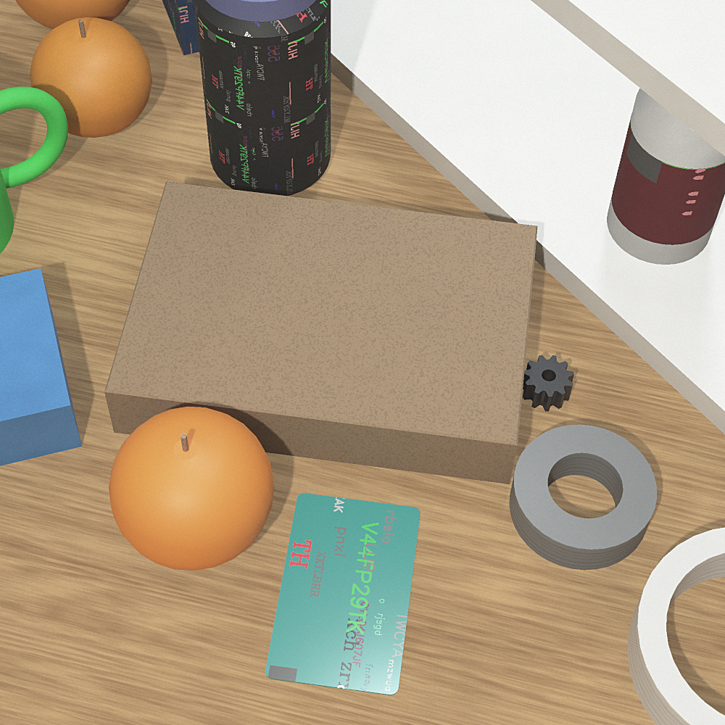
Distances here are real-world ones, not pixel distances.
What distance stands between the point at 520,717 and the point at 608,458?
0.388ft

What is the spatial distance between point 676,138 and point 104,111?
0.279 m

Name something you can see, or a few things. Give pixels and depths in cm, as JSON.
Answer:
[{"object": "card", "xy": [344, 594], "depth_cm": 59.3}, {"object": "box", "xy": [333, 329], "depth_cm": 62.9}]

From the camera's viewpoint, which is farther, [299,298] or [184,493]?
[299,298]

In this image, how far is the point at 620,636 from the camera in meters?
0.586

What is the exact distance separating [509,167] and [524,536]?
202 mm

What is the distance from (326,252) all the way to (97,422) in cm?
12.9

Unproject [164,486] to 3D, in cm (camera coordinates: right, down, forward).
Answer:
(-7.7, 4.8, 55.5)

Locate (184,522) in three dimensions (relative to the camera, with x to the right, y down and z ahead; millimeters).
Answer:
(-69, 62, 555)

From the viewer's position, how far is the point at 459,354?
623mm

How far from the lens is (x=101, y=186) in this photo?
2.361 feet

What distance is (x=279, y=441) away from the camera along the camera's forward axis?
623mm

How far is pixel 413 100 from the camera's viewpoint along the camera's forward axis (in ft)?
2.423

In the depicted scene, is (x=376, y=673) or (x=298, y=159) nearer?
(x=376, y=673)

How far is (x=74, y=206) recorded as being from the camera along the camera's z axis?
0.712 meters

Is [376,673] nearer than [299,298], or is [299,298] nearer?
[376,673]

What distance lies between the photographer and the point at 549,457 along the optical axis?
0.612m

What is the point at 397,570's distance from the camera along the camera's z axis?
0.600 metres
